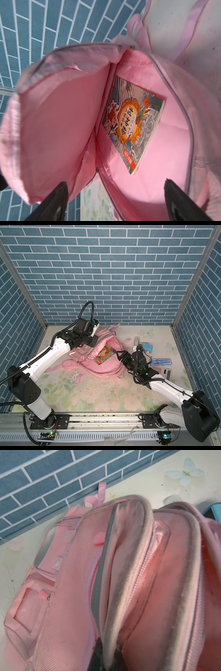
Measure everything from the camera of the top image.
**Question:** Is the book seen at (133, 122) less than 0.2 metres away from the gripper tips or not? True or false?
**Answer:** True

